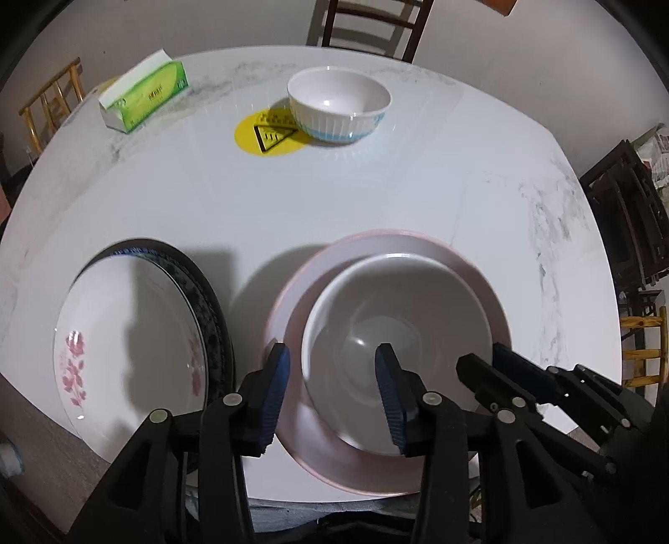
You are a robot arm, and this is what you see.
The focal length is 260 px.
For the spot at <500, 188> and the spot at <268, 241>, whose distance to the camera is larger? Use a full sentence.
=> Of the spot at <500, 188> and the spot at <268, 241>, the more distant from the viewpoint is the spot at <500, 188>.
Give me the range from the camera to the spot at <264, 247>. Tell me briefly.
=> The scene depth at the spot at <264, 247> is 8.6 in.
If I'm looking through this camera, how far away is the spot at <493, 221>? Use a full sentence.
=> The z-distance from the camera to the spot at <493, 221> is 10.6 in.
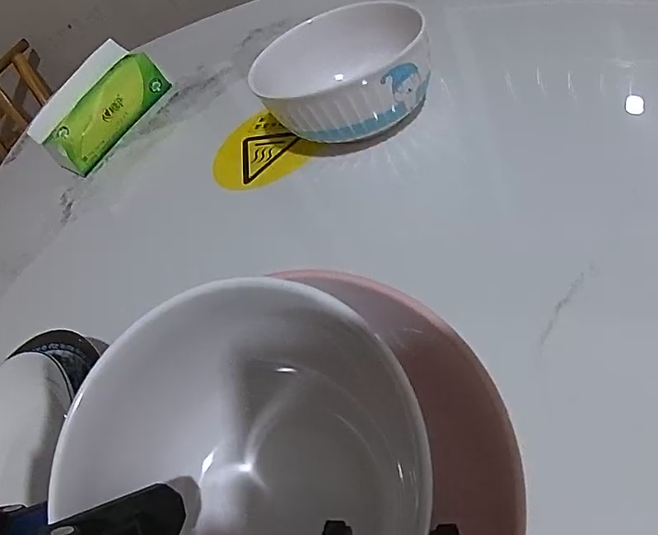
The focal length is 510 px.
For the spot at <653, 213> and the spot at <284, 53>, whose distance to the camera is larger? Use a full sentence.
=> Of the spot at <653, 213> and the spot at <284, 53>, the more distant from the viewpoint is the spot at <284, 53>.
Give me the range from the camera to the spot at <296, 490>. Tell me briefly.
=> The scene depth at the spot at <296, 490> is 6.2 in.
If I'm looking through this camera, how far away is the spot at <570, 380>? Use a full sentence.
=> The z-distance from the camera to the spot at <570, 380> is 7.4 in.
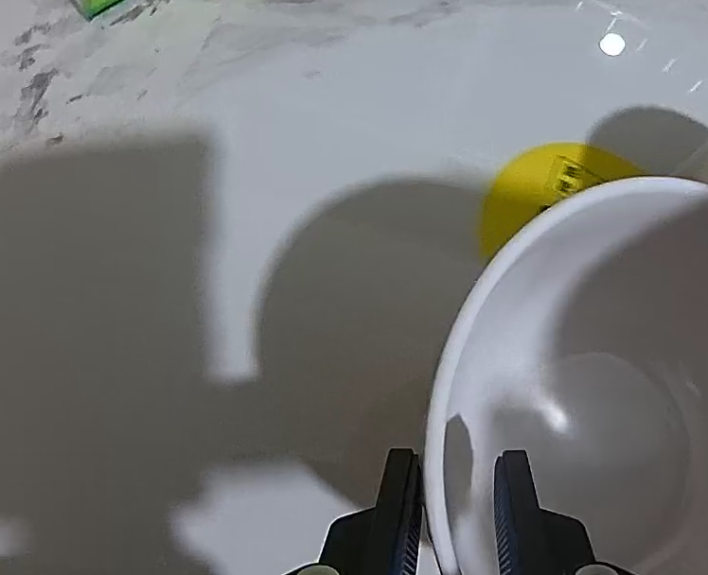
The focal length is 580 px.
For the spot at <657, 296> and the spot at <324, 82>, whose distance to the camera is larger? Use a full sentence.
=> Of the spot at <657, 296> and the spot at <324, 82>, the more distant from the viewpoint is the spot at <324, 82>.
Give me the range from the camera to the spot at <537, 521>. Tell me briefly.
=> The scene depth at the spot at <537, 521> is 3.4 in.
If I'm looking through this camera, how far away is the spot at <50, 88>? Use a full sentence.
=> The z-distance from the camera to the spot at <50, 88> is 8.3 in.
